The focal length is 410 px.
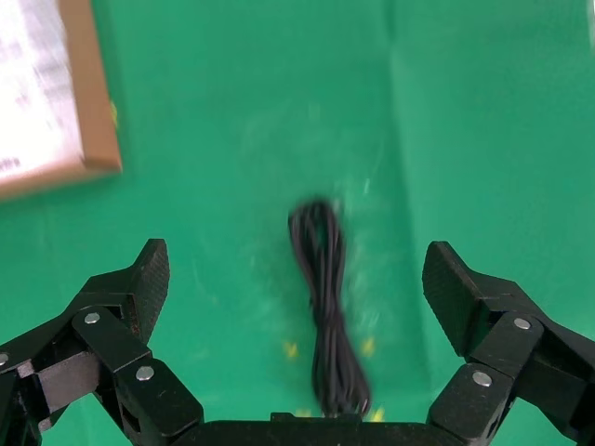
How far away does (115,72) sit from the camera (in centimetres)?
34.7

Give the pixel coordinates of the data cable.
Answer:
[328, 311]

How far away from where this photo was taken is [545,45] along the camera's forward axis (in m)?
0.289

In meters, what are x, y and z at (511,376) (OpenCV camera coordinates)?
(0.046, 0.033, 0.088)

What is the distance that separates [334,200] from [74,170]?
221 mm

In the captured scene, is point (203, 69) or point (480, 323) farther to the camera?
point (203, 69)

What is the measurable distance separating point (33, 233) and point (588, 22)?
0.481 meters

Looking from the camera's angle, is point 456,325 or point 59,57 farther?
point 59,57

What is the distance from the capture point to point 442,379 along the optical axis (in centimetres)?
31.9

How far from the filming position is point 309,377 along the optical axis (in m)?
0.338

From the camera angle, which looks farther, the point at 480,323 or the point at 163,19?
the point at 163,19

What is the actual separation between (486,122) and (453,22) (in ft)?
0.248

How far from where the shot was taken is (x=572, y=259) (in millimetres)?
297

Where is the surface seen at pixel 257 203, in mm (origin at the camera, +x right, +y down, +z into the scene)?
(-33, -16, 333)

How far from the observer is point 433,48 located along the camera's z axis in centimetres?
30.1

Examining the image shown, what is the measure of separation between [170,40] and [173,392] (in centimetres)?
32.8

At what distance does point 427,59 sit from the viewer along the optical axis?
0.992ft

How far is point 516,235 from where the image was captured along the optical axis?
30.2cm
